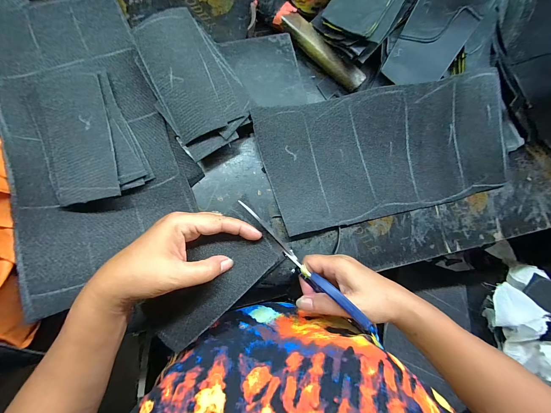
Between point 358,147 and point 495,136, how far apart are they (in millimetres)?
220

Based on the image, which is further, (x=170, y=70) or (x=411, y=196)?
(x=411, y=196)

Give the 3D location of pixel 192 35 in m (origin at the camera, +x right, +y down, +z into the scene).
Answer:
(-0.116, -0.239, 0.340)

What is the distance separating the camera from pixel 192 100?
1.076ft

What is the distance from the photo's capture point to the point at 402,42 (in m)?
0.35

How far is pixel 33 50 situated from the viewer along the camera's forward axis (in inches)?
13.47

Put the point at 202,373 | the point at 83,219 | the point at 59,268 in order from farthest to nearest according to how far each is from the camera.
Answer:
the point at 83,219
the point at 59,268
the point at 202,373

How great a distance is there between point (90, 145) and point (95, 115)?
4.4cm

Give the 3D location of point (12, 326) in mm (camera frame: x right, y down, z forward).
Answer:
(-311, 141, 287)

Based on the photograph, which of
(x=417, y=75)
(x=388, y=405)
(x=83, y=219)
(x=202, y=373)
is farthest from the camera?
(x=417, y=75)

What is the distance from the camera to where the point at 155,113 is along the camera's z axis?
1.186 feet

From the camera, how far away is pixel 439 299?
1.741 feet

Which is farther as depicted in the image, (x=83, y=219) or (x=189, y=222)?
(x=83, y=219)

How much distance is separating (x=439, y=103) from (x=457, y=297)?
0.45m

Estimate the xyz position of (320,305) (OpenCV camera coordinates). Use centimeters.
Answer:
(4.9, 10.6, 26.1)

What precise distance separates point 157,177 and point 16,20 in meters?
0.30

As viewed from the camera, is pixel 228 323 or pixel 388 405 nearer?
pixel 388 405

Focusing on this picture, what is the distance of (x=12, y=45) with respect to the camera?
0.34 meters

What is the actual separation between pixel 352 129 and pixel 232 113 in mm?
179

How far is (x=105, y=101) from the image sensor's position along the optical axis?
33.8 cm

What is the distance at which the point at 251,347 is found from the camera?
252mm

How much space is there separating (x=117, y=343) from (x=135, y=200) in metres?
0.18

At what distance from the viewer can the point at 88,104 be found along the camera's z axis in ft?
1.08
